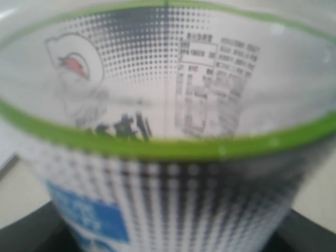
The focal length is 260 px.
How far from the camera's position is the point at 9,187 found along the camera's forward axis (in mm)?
202

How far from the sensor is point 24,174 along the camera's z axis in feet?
0.696

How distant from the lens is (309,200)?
174mm

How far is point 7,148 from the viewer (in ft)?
0.782

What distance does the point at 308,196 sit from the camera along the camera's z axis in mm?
177

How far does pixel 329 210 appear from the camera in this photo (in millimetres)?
167

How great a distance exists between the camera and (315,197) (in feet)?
0.574

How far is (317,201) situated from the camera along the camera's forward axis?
173 mm
